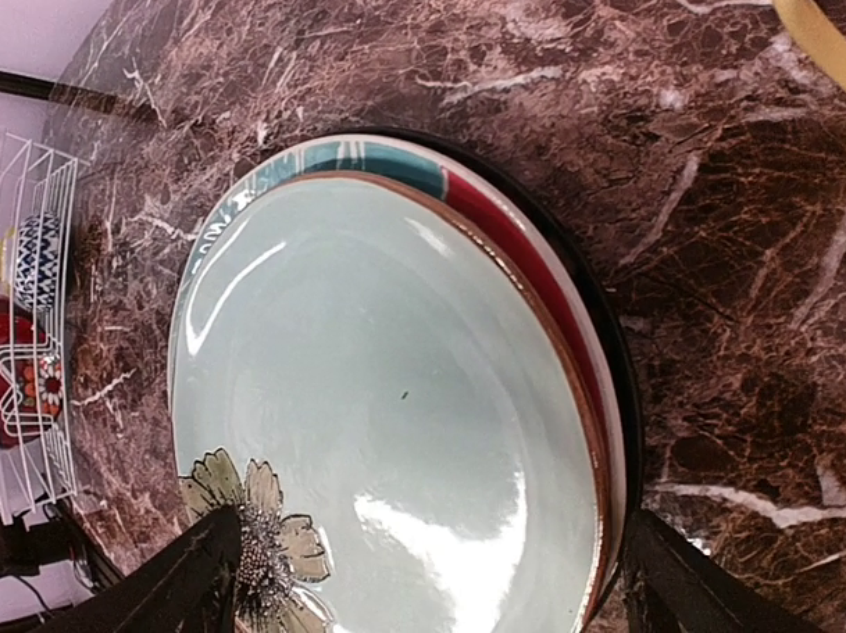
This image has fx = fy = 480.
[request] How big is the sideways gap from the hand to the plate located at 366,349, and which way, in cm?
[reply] Left: 2.1 cm
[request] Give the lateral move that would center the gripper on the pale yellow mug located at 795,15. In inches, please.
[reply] Right: 2.4 in
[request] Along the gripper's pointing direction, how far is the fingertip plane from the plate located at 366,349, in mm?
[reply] 62 mm
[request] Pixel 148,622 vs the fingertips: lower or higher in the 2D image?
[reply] Lower
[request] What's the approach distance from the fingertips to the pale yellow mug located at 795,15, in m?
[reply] 0.007 m
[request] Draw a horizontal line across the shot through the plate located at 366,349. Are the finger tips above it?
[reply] No
